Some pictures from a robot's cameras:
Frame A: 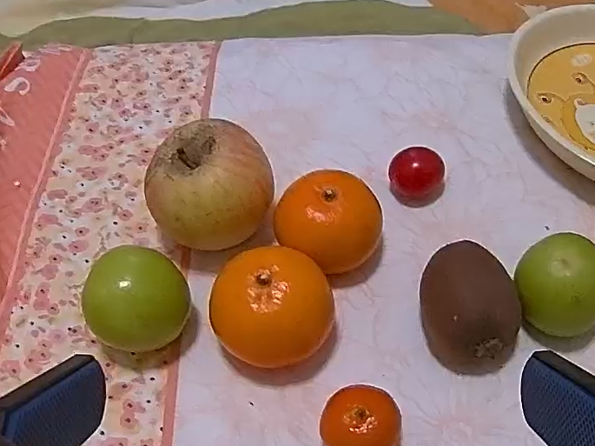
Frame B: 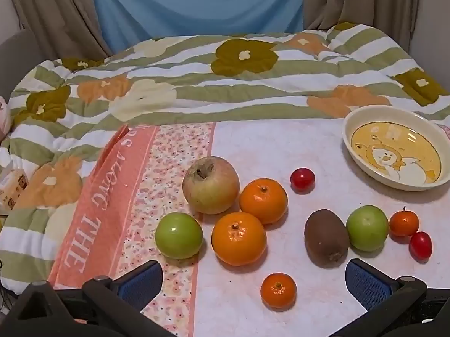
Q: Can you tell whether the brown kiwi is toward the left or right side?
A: right
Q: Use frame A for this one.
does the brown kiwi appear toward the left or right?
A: right
